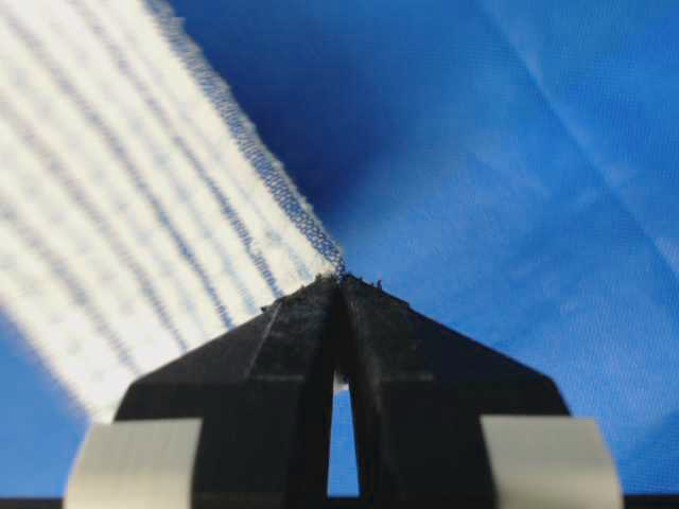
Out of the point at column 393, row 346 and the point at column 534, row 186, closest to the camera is the point at column 393, row 346.
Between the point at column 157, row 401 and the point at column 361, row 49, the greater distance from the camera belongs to the point at column 361, row 49.
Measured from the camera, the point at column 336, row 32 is 0.24 meters away.
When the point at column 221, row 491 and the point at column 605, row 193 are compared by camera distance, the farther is the point at column 605, row 193.
